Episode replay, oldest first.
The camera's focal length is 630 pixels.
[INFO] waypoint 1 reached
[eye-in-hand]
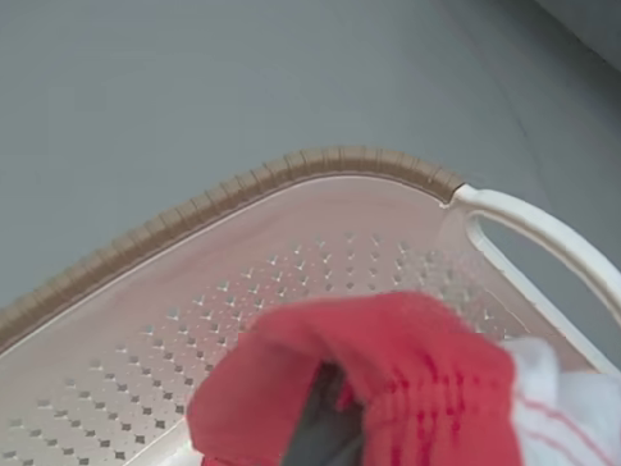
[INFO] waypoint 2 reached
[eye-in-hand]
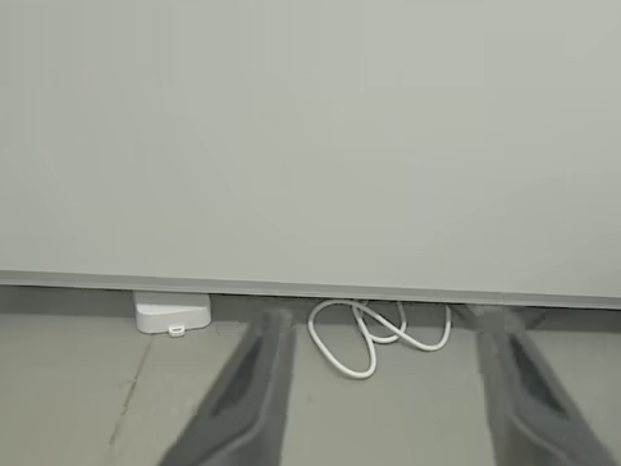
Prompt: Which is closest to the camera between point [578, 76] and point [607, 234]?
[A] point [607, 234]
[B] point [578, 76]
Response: [B] point [578, 76]

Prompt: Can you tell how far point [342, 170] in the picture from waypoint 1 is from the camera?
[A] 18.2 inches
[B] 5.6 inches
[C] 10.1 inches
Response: [C] 10.1 inches

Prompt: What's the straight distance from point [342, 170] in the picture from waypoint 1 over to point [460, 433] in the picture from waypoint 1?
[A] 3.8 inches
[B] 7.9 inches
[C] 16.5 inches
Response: [B] 7.9 inches

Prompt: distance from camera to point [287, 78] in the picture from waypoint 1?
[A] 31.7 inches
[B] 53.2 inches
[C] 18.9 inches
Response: [C] 18.9 inches

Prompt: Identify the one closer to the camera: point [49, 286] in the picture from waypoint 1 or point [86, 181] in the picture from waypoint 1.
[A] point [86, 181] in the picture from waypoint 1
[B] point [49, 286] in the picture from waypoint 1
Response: [B] point [49, 286] in the picture from waypoint 1

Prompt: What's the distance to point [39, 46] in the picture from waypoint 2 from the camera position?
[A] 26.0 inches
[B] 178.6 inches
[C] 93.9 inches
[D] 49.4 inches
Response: [A] 26.0 inches

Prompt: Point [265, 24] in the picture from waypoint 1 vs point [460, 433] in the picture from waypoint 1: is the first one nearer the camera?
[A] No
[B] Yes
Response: [A] No

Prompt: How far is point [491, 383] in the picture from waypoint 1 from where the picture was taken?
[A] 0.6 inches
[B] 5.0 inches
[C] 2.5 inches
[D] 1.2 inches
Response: [C] 2.5 inches

